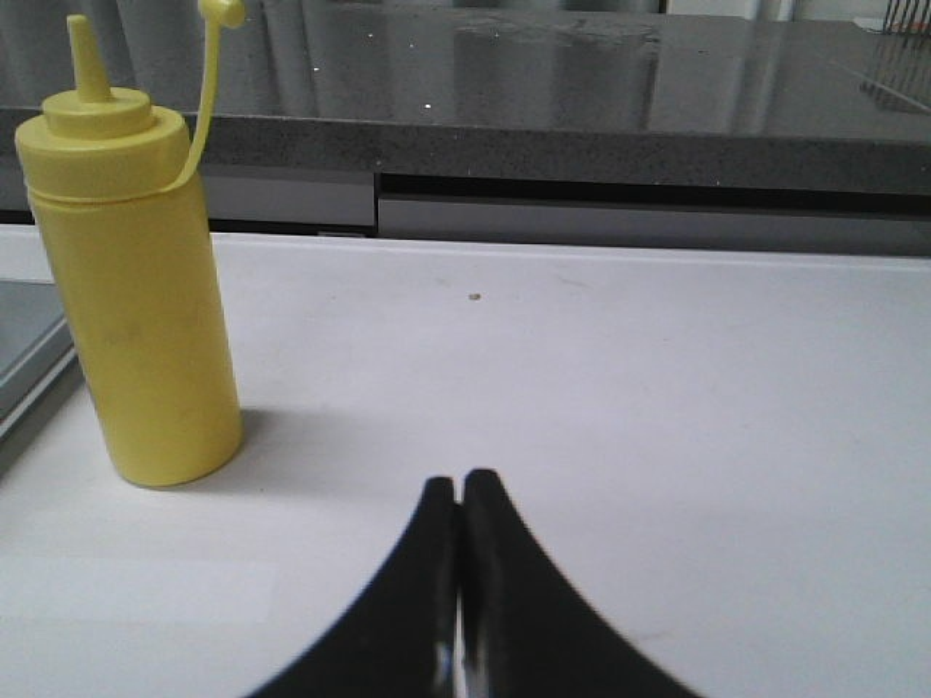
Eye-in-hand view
**Question:** The bottle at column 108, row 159: still ahead of the fingertips after they advance 0.4 m in the direction they face?
1: No 2: Yes
**Answer:** 1

**Question:** vertical offset of the bottle from the tool axis in the gripper's frame?
1: up 0.039 m 2: down 0.039 m
**Answer:** 1

**Question:** Identify whether the bottle is left or right of the gripper in the image.
1: right 2: left
**Answer:** 2

